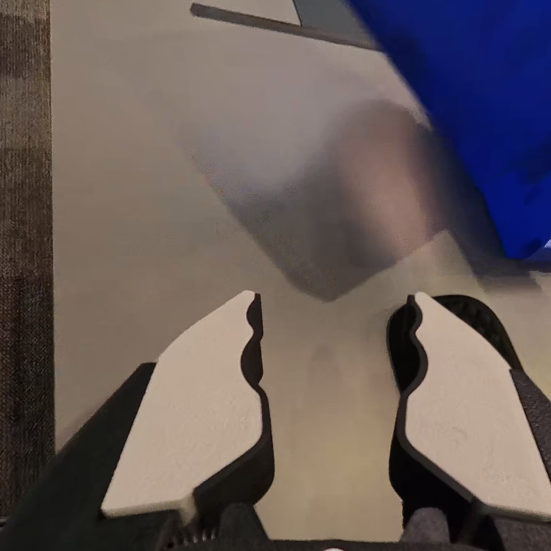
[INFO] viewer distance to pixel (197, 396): 8.3cm
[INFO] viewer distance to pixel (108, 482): 6.6cm
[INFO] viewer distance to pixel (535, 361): 33.1cm
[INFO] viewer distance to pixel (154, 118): 39.0cm
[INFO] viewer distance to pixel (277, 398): 27.4cm
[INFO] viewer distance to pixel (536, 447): 6.0cm
